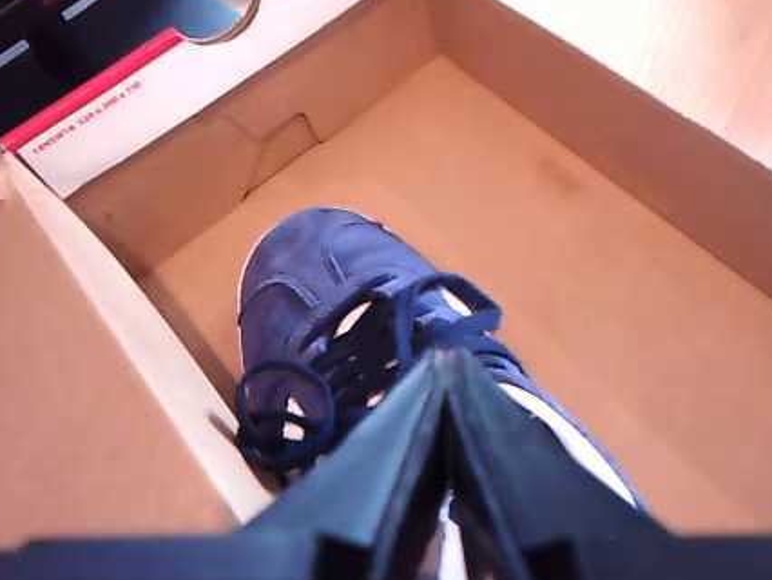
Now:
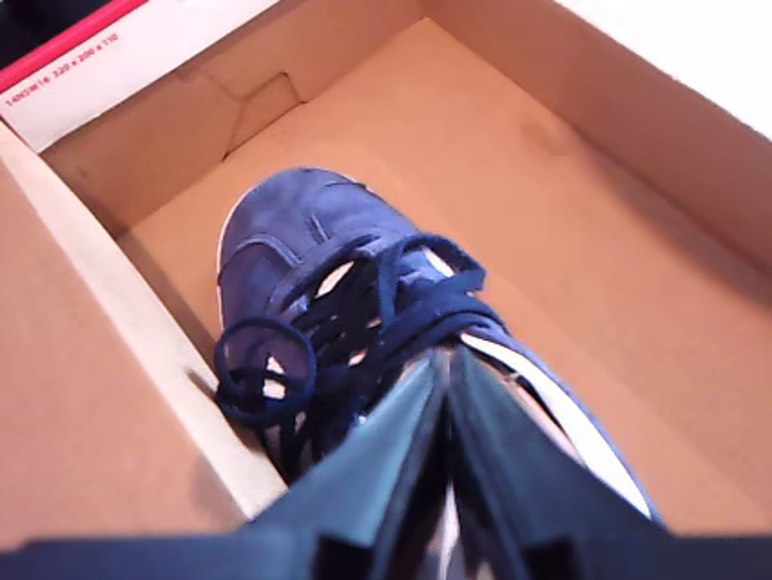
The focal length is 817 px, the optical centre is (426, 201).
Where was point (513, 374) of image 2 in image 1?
[530, 415]
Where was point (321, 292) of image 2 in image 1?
[339, 333]
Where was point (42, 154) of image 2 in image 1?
[67, 200]
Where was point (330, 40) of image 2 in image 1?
[347, 81]
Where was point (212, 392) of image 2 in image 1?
[233, 435]
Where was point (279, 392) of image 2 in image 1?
[299, 434]
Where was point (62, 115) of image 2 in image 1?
[87, 161]
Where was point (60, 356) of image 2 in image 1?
[84, 400]
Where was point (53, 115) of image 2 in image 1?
[78, 161]
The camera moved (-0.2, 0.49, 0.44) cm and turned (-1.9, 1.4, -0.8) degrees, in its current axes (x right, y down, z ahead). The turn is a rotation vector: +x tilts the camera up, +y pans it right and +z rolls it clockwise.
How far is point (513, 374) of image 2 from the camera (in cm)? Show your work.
Same point in image 1: (530, 415)
Lens distortion: small
Corrected for the turn = (530, 415) rotated by (1.9, -1.4, 0.8) degrees = (506, 387)
Disparity in y = 387 - 374 = 13 px
Pixels from centre = 387 - 201 = 186 px
Depth = (focal length * move down - pixels from centre * move ahead) / disparity = (817 * 0.49 - 186 * 0.44) / 13 = (400.33 - 81.84) / 13 = 318.49 / 13 = 24.5 cm
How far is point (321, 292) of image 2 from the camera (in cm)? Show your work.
Same point in image 1: (339, 333)
Lens distortion: small
Corrected for the turn = (339, 333) rotated by (1.9, -1.4, 0.8) degrees = (318, 304)
Disparity in y = 304 - 292 = 12 px
Pixels from centre = 304 - 201 = 103 px
Depth = (focal length * move down - pixels from centre * move ahead) / disparity = (817 * 0.49 - 103 * 0.44) / 12 = (400.33 - 45.32) / 12 = 355.01 / 12 = 29.6 cm
